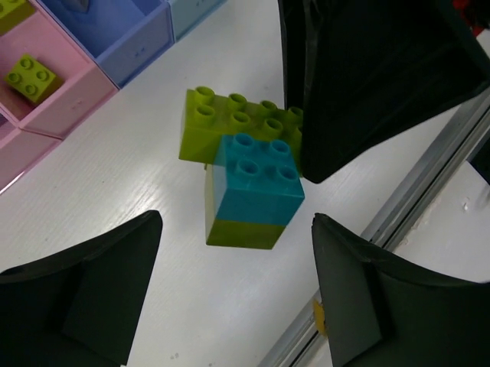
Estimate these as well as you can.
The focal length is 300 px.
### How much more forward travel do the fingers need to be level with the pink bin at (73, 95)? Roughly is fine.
Around 127 millimeters to go.

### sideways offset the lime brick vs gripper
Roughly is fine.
I'd say 189 millimeters left.

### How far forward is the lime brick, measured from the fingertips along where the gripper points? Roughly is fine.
Close to 164 millimeters.

